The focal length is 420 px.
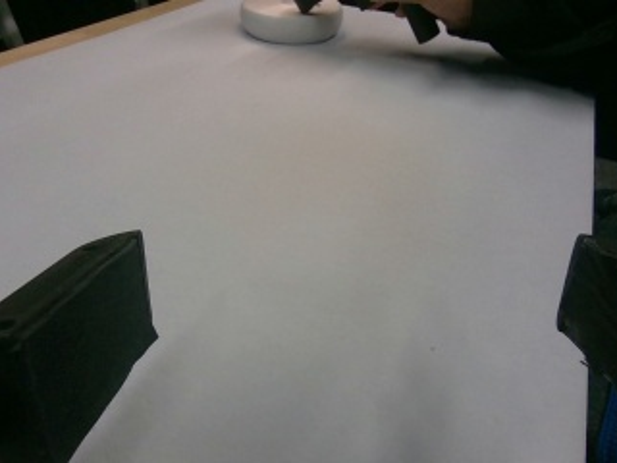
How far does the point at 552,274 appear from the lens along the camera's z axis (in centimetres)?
21.5

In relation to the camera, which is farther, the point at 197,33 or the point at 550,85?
the point at 197,33

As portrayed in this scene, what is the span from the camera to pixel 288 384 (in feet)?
0.551

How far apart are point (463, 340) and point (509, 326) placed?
0.081 feet

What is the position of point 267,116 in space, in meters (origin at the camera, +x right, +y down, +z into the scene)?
(-0.033, -0.092, 0.337)

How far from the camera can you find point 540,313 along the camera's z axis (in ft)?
0.647

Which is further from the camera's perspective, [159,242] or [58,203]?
[58,203]

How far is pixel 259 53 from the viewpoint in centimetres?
44.1

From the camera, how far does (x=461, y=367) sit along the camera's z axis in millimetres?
175

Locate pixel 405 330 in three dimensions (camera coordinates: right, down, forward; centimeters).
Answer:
(4.4, 4.5, 18.8)

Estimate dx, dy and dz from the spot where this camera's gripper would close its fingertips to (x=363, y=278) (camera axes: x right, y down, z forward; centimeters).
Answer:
(1.7, 1.6, 9.8)

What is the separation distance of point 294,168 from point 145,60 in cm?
24.1

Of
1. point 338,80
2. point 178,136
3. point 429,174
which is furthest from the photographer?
point 338,80

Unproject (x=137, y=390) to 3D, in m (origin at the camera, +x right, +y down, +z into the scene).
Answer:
(-0.067, 0.063, 0.165)

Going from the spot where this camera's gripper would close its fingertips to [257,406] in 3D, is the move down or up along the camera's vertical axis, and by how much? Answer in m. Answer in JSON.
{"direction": "down", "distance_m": 0.060}

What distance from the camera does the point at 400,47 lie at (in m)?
0.467

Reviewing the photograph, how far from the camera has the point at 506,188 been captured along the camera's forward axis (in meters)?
0.271

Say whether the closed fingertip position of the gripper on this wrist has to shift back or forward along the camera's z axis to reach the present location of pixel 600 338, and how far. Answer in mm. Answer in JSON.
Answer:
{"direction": "back", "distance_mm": 35}

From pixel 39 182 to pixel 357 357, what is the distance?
0.226m

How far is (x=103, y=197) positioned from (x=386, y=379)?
0.195 m

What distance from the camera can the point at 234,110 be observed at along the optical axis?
0.343 m

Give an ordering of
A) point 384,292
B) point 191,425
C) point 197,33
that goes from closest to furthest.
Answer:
point 191,425 → point 384,292 → point 197,33

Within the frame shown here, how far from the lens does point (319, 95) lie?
36.9 centimetres

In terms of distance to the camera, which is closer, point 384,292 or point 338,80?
point 384,292

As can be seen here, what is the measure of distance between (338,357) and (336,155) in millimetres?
161

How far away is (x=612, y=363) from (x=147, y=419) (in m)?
0.149

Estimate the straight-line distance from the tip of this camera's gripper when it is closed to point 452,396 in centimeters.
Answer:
9.1
